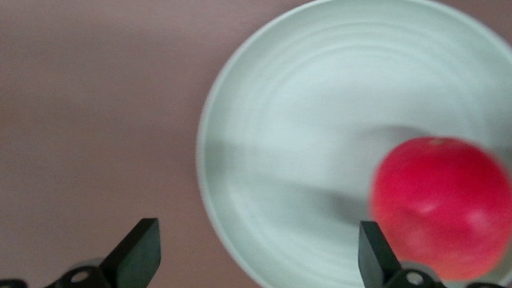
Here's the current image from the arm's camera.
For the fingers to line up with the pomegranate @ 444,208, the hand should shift 9.1 centimetres to the right.
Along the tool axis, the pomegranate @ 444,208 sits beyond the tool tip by 0.7 centimetres.
